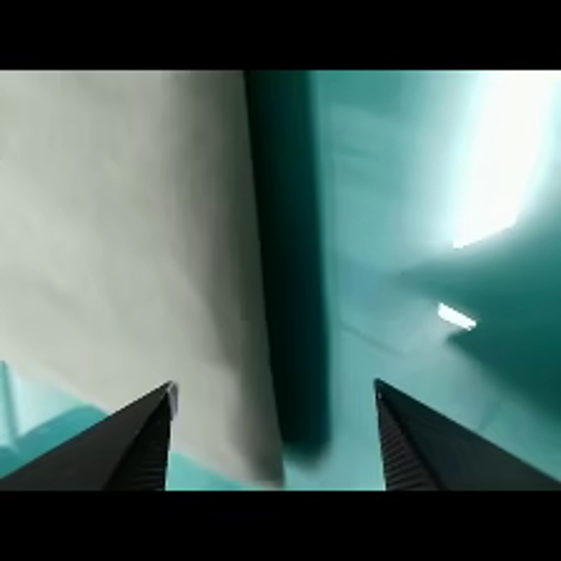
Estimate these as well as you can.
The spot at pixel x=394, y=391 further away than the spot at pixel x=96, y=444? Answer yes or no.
yes

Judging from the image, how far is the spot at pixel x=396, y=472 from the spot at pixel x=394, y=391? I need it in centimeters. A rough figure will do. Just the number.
2

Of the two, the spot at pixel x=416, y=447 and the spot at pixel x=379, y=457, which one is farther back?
spot at pixel x=379, y=457

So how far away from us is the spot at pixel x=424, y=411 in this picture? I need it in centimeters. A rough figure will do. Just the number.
14

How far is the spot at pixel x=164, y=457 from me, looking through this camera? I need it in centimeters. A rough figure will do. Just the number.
16

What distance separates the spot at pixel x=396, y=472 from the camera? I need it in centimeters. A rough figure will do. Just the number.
15

